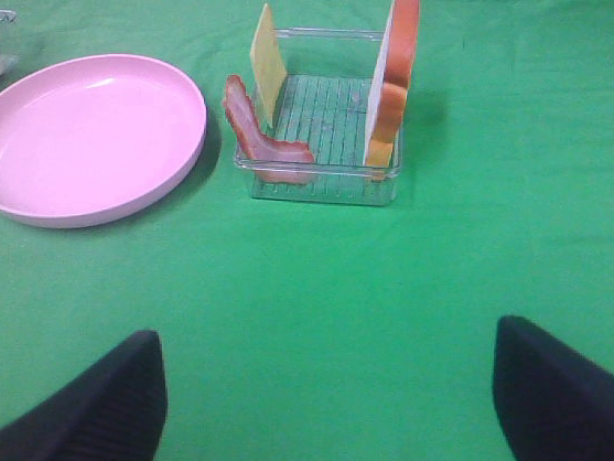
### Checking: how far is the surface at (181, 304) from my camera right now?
40.5 cm.

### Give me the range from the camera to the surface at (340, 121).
52.3 cm.

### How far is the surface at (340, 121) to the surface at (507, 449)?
31.4 cm.

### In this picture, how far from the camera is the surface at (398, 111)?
41.4 cm.

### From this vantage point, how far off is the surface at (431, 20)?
62.5 cm.

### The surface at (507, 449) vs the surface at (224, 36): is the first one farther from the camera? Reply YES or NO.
NO.

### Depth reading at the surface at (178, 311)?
40.2 cm.

